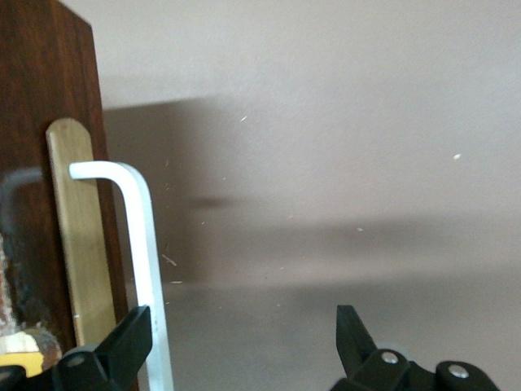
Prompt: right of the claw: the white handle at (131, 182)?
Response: No

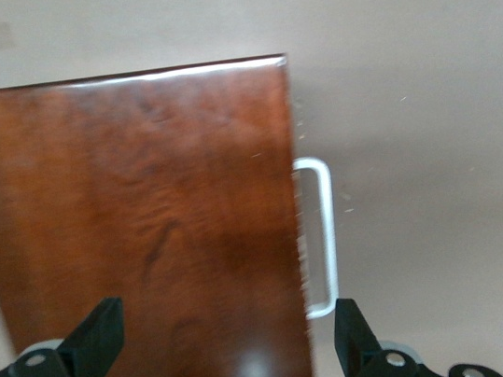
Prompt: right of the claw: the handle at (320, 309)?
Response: Yes

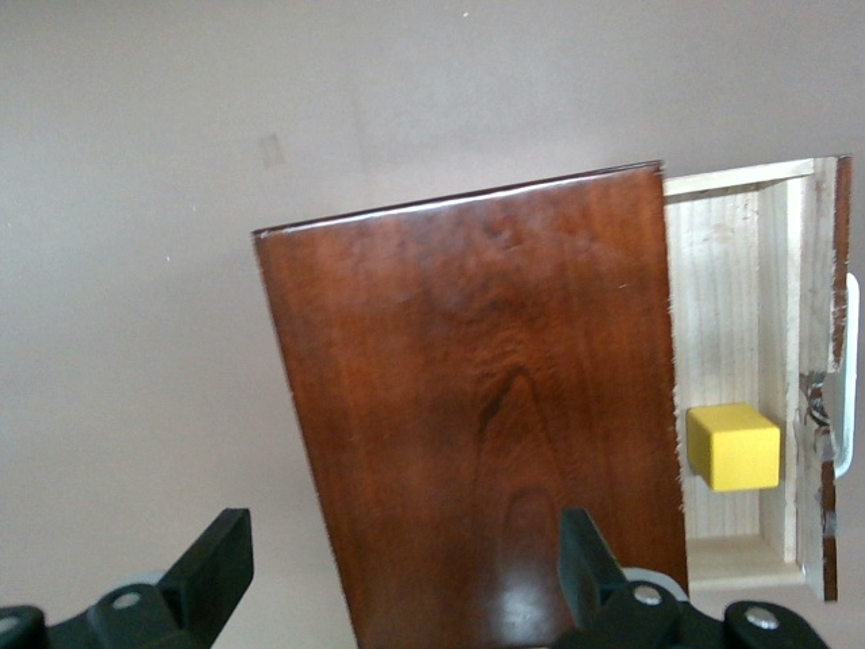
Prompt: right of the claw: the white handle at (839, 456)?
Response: Yes

